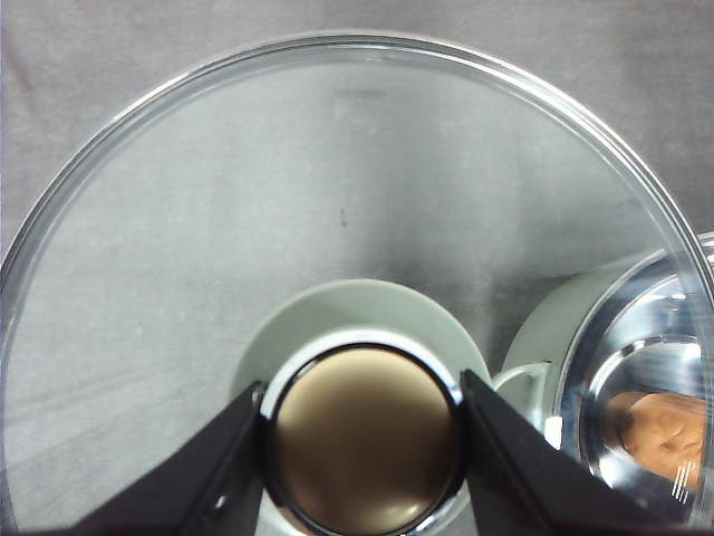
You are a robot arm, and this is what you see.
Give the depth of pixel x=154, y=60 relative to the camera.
Approx. 18.8 inches.
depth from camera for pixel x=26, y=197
Approx. 17.7 inches.
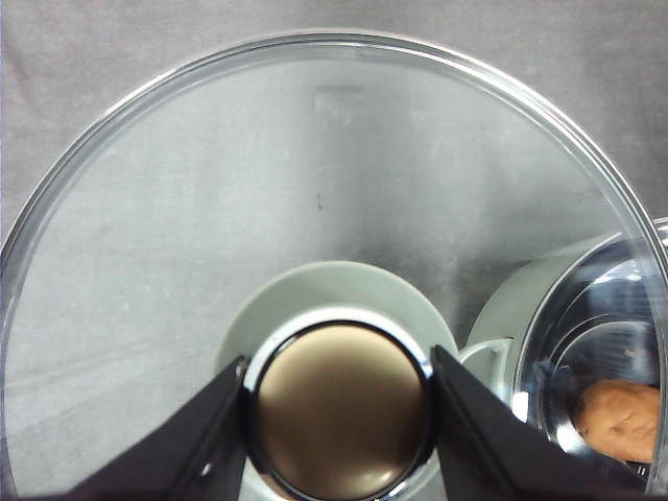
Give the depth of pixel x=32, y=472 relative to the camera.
Approx. 15.4 inches.
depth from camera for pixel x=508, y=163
Approx. 17.4 inches.
